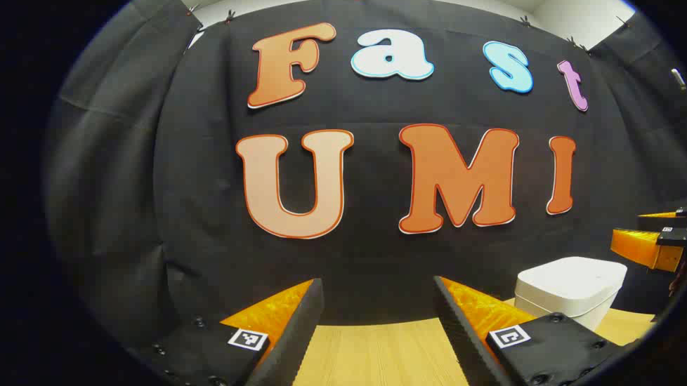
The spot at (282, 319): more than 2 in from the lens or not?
Yes.
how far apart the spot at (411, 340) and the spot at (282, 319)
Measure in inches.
Measured in 3D, the distance from the spot at (411, 340) to the spot at (282, 319) is 23.1 in.
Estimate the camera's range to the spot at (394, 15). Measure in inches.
From the lens, the spot at (394, 15) is about 19.2 in away.
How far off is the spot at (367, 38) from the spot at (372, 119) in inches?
In the real scene, the spot at (372, 119) and the spot at (367, 38) are separated by 11.9 in, point to point.
